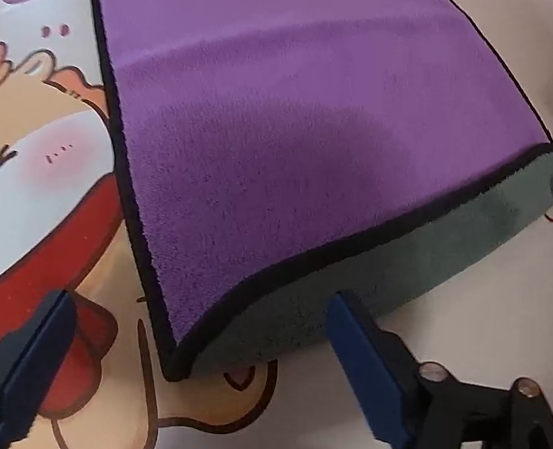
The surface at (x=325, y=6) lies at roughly 22.6 centimetres from the camera.
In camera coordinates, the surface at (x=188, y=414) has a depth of 13.8 centimetres.
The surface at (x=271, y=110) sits 18.8 centimetres from the camera.
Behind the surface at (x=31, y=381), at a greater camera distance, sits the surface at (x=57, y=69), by 11.5 centimetres.
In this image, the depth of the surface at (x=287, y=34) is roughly 21.0 centimetres.
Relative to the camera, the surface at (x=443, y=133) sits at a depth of 20.3 centimetres.
